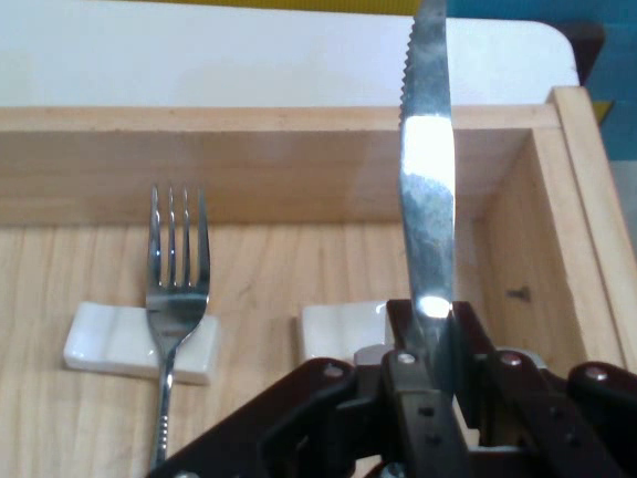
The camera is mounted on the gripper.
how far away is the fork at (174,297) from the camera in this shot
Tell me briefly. Roughly 34.4 cm.
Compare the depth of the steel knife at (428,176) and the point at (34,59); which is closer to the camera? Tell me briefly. The steel knife at (428,176), it seems.
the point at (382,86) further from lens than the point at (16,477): Yes.
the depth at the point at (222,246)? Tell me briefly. Its depth is about 39.0 cm.
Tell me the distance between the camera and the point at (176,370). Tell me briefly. 33.9 cm.
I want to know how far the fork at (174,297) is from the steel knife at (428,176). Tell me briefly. 20.0 cm or so.
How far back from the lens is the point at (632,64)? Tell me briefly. Roughly 95.7 cm from the viewpoint.
